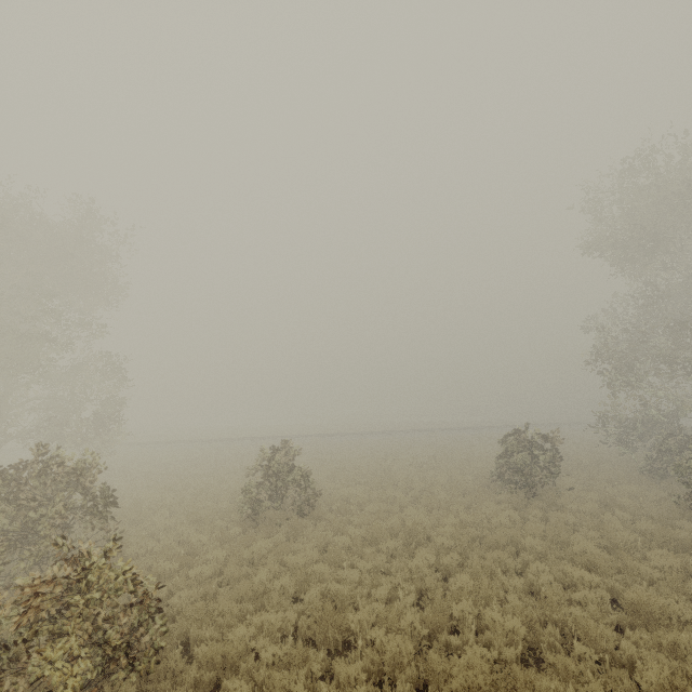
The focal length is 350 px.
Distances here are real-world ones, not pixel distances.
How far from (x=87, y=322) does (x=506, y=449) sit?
23618 mm

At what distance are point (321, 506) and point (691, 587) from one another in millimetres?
10996

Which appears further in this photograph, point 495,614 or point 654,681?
point 495,614

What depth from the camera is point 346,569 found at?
9320mm

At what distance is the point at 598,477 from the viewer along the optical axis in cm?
1814

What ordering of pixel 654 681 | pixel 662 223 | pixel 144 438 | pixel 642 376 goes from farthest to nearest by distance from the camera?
pixel 144 438
pixel 642 376
pixel 662 223
pixel 654 681

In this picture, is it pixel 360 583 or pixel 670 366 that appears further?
pixel 670 366

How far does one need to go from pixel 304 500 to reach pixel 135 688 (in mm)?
8289

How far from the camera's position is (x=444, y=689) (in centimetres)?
512

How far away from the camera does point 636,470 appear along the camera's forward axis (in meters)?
18.9

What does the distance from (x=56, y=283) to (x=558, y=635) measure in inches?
1165

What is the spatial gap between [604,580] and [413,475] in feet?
38.9

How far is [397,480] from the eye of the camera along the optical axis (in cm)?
1806

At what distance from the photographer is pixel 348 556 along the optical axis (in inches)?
393

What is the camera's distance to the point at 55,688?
555cm

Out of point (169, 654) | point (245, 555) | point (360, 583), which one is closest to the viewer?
point (169, 654)

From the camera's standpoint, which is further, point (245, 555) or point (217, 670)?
point (245, 555)

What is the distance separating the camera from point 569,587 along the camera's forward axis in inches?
330

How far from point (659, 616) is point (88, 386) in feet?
94.5

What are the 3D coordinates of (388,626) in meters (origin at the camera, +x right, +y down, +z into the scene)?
(0.84, 5.49, 6.77)

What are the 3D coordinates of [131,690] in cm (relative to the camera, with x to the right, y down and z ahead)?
(-330, 529, 532)
